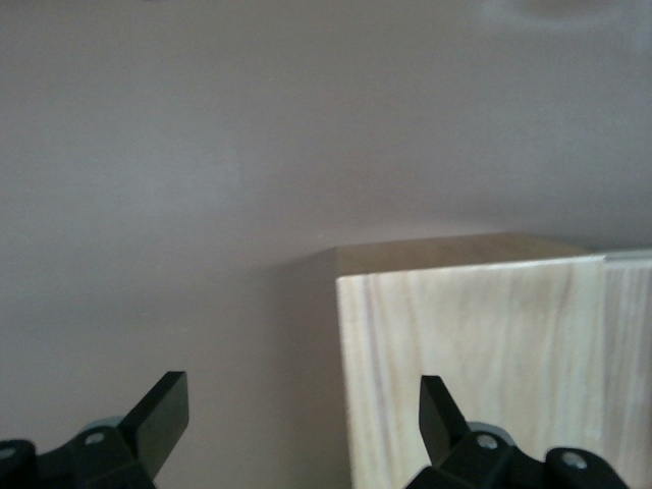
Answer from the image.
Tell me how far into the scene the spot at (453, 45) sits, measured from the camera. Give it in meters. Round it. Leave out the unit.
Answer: 0.55
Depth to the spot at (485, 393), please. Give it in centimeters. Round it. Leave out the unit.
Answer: 39
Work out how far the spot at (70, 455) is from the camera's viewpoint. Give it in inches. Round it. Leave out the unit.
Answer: 4
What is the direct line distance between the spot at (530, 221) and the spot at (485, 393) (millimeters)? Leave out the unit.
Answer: 301
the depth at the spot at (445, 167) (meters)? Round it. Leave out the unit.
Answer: 0.57
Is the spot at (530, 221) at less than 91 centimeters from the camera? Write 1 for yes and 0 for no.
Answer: 1
